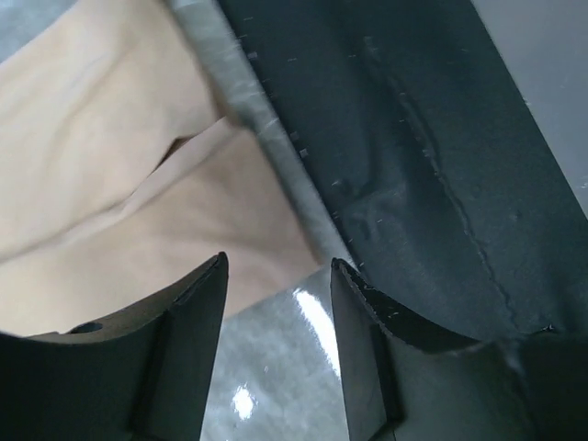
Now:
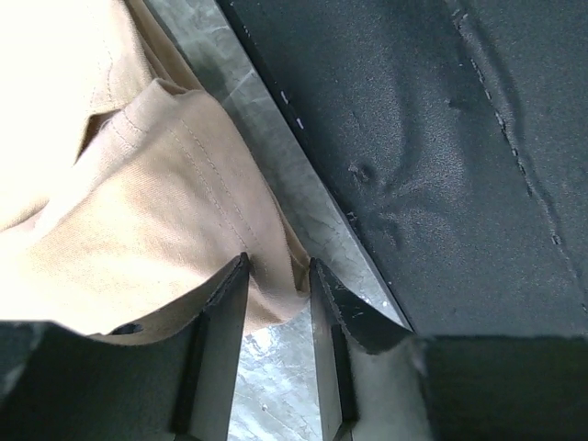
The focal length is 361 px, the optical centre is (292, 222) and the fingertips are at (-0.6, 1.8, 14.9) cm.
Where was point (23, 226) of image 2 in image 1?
[113, 211]
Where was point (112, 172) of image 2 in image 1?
[184, 176]
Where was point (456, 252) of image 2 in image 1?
[405, 242]
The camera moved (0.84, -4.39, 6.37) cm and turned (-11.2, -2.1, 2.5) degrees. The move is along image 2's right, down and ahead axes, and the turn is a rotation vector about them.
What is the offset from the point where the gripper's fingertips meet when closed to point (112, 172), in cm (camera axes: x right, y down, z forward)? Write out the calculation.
Match in image 1: (184, 176)
Lens distortion: small
Corrected for the turn = (184, 176) rotated by (11.2, 2.1, -2.5) degrees = (190, 107)
Shift in x = 190 - 112 = 78 px
Pixels from centre = 190 - 292 = -102 px
Depth = (focal length × move right - pixels from centre × move ahead) / shift = (361 × 0.84 - (-102) × 6.37) / 78 = (303.24 - (-649.74)) / 78 = 952.98 / 78 = 12.2 cm
Right of the camera = (x - centre x) × depth / focal length = (112 - 292) × 12.2 / 361 = -6.1 cm
Down from the camera = (y - centre y) × depth / focal length = (172 - 222) × 12.2 / 361 = -1.7 cm
From the fingertips = (right, down, depth) - fingertips = (-6.1, -1.7, 12.2) - (-0.6, 1.8, 14.9) = (-5.5, -3.5, -2.7) cm
Is that point where the fingertips would close? no
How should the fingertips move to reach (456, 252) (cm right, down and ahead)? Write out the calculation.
Match in image 1: (405, 242)
Lens distortion: small
Corrected for the turn = (405, 242) rotated by (11.2, 2.1, -2.5) degrees = (420, 166)
Shift in y = 166 - 252 = -86 px
Pixels from centre = 166 - 222 = -56 px
Depth = (focal length × move down - pixels from centre × move ahead) / shift = (361 × (-4.39) - (-56) × 6.37) / (-86) = (-1584.79 - (-356.72)) / (-86) = -1228.07 / (-86) = 14.3 cm
Right of the camera = (x - centre x) × depth / focal length = (456 - 292) × 14.3 / 361 = 6.5 cm
Down from the camera = (y - centre y) × depth / focal length = (252 - 222) × 14.3 / 361 = 1.2 cm
From the fingertips = (right, down, depth) - fingertips = (6.5, 1.2, 14.3) - (-0.6, 1.8, 14.9) = (7.1, -0.6, -0.6) cm
Is that point where the fingertips would close? no
